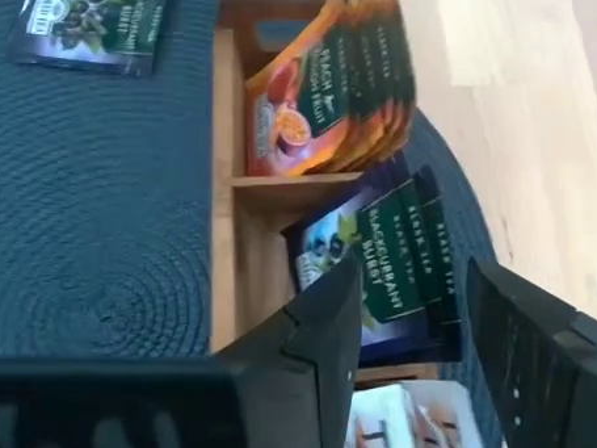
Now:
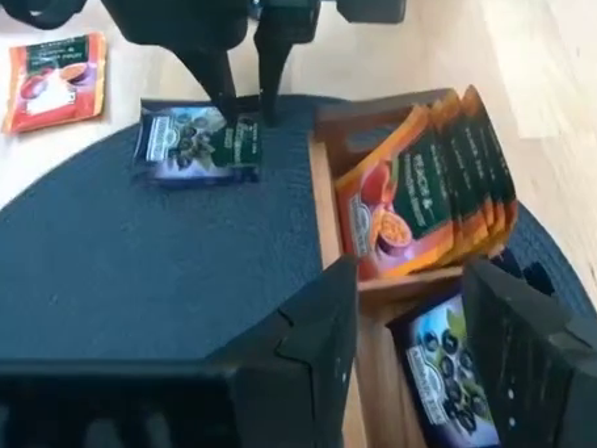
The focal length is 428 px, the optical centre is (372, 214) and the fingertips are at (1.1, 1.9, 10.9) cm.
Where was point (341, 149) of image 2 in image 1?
[253, 45]
